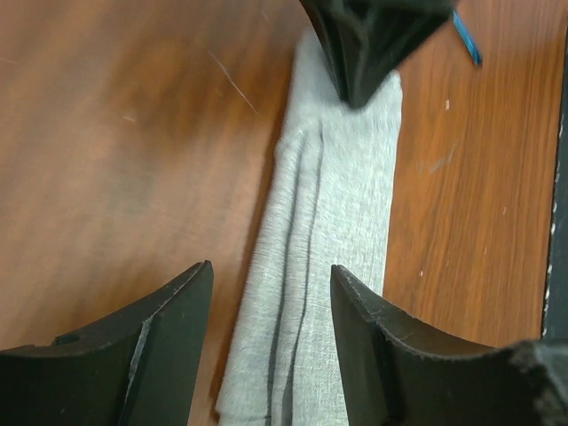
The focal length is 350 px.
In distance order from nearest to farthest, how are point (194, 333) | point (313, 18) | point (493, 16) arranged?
point (194, 333) → point (313, 18) → point (493, 16)

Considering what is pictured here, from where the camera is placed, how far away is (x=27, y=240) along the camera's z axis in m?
0.162

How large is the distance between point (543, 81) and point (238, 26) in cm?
35.0

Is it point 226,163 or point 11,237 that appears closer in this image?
point 11,237

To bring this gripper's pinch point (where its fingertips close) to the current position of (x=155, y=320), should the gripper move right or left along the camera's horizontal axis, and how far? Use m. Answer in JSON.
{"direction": "left", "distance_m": 0.025}

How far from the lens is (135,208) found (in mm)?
184

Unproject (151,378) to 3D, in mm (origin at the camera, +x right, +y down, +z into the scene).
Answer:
(-33, 39, 82)

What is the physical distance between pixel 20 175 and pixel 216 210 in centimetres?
9.6

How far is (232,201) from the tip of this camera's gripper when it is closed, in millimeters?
73

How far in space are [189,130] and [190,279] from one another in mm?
112

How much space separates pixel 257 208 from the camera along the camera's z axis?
0.702 ft

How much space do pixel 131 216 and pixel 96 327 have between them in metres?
0.113

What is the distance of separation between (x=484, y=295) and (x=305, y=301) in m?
0.183

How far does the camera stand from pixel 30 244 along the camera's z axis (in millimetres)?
163

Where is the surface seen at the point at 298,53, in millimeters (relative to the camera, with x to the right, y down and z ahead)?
(6, -110, 233)

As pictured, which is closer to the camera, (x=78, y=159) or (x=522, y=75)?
(x=78, y=159)

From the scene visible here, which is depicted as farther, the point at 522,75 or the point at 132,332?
the point at 522,75

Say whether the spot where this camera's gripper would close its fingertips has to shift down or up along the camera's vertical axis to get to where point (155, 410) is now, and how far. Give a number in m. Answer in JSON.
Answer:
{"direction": "down", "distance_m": 0.024}

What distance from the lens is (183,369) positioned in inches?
4.22

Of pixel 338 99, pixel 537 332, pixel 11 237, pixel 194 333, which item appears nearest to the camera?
pixel 194 333

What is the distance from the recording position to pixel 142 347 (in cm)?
7.7

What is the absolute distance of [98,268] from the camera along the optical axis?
0.174 metres

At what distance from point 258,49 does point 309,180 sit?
0.097 m

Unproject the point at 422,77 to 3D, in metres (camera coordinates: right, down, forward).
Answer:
(0.113, -0.118, 0.294)

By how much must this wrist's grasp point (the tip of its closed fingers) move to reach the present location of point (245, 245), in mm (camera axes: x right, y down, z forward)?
(-18, -7, 60)

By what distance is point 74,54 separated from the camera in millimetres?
182

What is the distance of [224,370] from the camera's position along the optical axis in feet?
0.635
